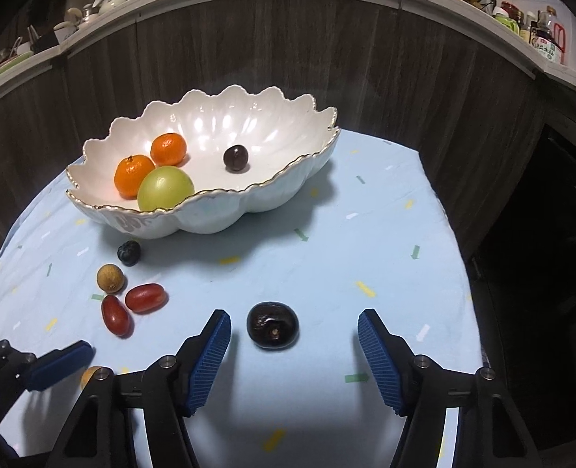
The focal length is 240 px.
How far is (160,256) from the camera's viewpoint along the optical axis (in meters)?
0.17

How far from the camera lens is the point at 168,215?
129 mm

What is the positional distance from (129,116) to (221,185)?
56.9 centimetres

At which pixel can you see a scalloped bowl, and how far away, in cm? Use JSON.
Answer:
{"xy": [219, 215], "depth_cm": 14.2}

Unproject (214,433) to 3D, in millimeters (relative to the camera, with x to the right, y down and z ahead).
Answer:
(-40, 103, 91)

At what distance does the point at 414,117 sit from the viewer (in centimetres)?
43.0

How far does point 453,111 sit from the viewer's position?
0.39 m

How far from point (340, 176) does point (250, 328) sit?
0.19m

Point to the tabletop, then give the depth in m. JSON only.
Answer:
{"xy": [369, 254], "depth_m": 0.179}

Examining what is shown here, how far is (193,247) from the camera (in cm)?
18.3

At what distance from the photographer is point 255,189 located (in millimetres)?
144

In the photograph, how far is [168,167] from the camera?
173mm

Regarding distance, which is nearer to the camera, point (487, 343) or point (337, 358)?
point (337, 358)

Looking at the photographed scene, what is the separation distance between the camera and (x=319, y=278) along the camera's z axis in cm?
16.5

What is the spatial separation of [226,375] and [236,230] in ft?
0.38

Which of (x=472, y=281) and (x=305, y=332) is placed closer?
(x=305, y=332)

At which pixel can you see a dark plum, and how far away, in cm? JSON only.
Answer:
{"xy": [273, 325], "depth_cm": 12.0}

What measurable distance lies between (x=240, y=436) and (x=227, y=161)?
23.8cm

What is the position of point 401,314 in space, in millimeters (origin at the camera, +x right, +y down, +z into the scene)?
(75, 52, 142)

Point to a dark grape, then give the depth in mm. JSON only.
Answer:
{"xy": [236, 157], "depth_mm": 237}

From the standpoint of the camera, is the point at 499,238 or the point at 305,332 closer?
the point at 305,332

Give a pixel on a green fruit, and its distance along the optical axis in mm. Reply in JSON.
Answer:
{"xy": [165, 188], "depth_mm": 164}
